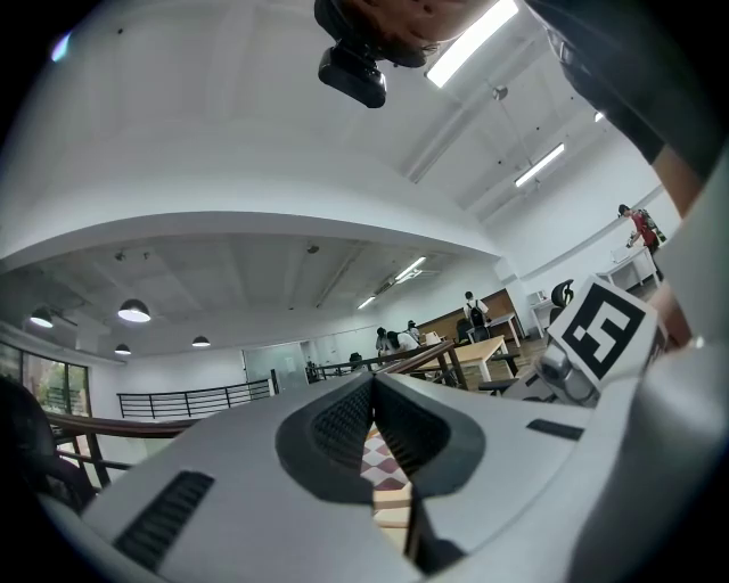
What depth would a depth sensor at the camera report for the spot at (333, 287)? Answer in meters. Digits only. -> 5.20
What's the camera depth reading for the spot at (350, 293)? Answer in meters. Digits only. -> 6.10
I want the one farther from the camera, the spot at (347, 341) or the spot at (264, 189). -> spot at (347, 341)
If I drew a straight line from the spot at (347, 341) to the spot at (409, 361), how long would it be? Answer in meters. Digits only. -> 5.05
How far away from the viewer does the spot at (477, 248) sit? Answer in meters. Digits only. -> 2.77
Could you check if the spot at (409, 361) is closer to the camera than 0.7 m? -> No.
